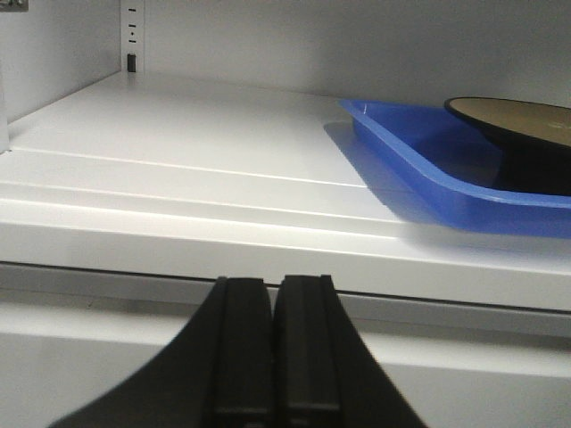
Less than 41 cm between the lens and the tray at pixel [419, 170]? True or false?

true

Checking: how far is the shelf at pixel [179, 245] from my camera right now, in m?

roughly 0.222 m

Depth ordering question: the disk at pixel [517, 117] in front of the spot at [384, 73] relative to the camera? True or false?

true

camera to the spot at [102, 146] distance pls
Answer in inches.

roughly 12.7 in

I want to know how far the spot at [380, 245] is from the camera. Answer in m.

roughly 0.239 m

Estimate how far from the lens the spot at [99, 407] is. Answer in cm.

roughly 6.5 cm

